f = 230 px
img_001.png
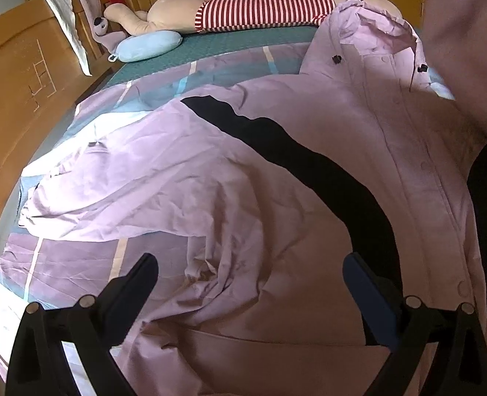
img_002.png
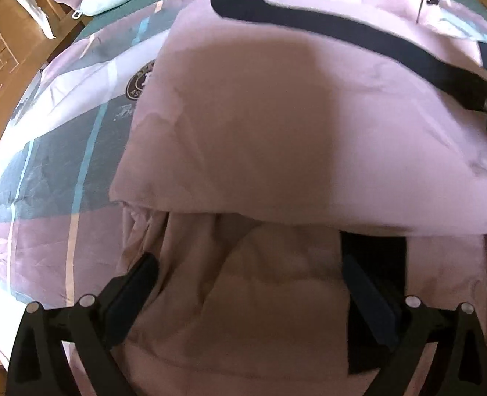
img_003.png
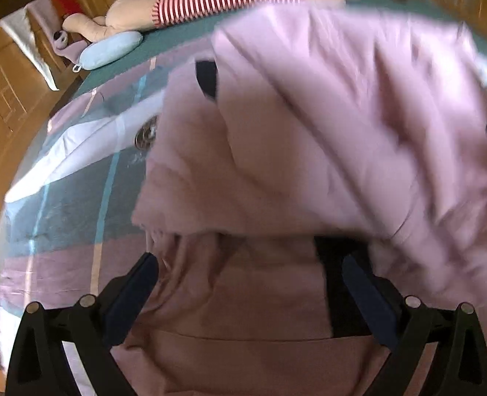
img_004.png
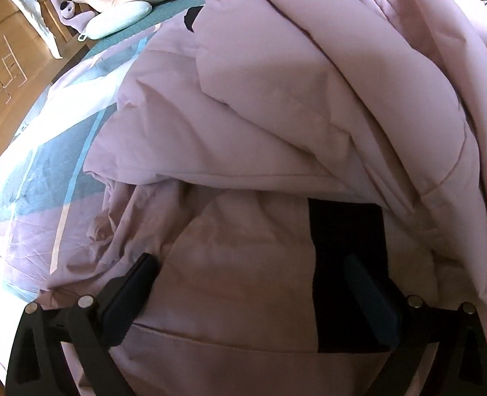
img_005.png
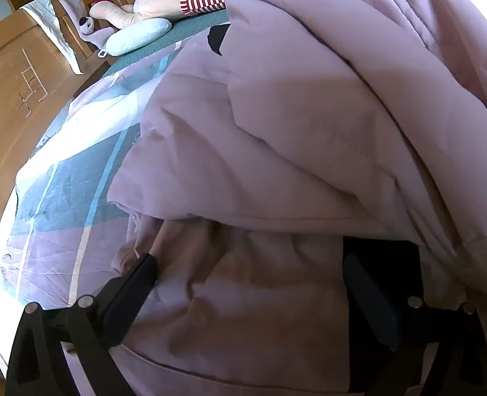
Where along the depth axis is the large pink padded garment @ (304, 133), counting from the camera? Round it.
Approx. 3 in.
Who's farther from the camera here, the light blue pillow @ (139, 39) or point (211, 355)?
The light blue pillow @ (139, 39).
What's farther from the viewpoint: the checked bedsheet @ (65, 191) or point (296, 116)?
The checked bedsheet @ (65, 191).
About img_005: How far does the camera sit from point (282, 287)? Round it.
Approx. 4 in.
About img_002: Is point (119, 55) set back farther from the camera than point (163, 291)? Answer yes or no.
Yes.
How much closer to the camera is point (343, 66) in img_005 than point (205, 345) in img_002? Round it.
1 in.
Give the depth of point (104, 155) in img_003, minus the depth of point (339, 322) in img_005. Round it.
10 in.
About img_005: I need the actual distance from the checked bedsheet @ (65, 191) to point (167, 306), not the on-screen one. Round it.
Approx. 12 in.
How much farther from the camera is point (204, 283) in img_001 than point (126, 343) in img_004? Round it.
3 in.
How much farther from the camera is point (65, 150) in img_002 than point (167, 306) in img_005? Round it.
6 in.
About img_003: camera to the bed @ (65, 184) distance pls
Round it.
Approx. 12 in.
